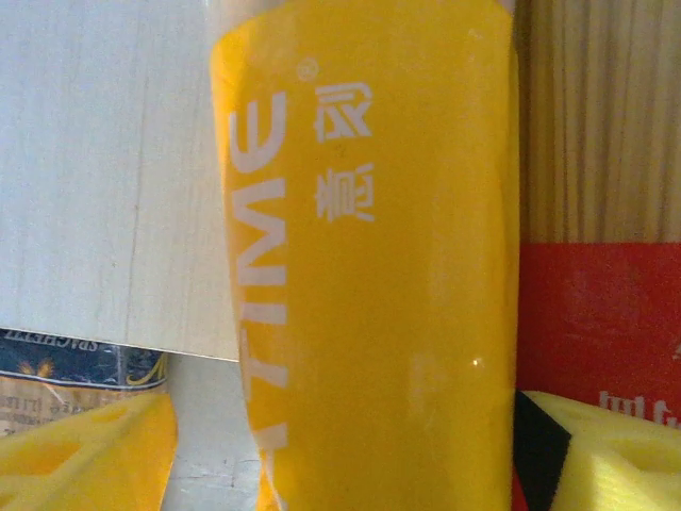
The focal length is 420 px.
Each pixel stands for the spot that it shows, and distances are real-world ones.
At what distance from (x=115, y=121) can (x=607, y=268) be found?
0.132 m

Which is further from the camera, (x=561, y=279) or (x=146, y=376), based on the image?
(x=146, y=376)

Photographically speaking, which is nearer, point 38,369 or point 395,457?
point 395,457

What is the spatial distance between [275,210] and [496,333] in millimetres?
45

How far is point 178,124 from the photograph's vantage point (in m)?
0.120

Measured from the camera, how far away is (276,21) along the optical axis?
2.95 inches

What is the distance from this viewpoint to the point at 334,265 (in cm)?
7.0

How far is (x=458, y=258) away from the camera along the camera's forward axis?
6.9 cm

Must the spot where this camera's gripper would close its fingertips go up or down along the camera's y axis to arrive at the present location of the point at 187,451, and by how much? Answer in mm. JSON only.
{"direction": "down", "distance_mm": 55}

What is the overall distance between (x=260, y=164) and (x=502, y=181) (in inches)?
1.75

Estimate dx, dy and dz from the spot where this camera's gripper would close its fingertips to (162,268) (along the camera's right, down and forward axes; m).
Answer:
(-0.052, -0.032, 0.029)

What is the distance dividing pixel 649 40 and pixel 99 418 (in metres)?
0.127

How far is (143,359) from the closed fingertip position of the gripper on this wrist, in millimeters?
112

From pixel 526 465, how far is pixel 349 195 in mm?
67

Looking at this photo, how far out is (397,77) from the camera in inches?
2.73

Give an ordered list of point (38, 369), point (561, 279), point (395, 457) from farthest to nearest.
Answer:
point (38, 369)
point (561, 279)
point (395, 457)

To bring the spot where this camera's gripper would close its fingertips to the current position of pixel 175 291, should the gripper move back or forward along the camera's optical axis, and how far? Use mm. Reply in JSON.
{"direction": "forward", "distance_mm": 29}

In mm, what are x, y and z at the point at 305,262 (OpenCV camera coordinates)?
(-5, 1, 71)

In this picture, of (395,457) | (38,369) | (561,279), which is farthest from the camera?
(38,369)

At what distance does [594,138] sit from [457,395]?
0.059 metres

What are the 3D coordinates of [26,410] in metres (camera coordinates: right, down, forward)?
(-0.125, 0.062, 0.167)

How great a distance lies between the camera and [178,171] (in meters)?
0.120

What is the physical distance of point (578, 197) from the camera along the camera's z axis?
0.086m

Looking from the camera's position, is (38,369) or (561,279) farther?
(38,369)

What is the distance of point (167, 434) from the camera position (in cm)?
9.0

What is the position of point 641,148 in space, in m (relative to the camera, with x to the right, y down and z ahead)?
(0.059, -0.021, 0.081)

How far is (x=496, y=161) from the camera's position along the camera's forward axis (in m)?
0.075
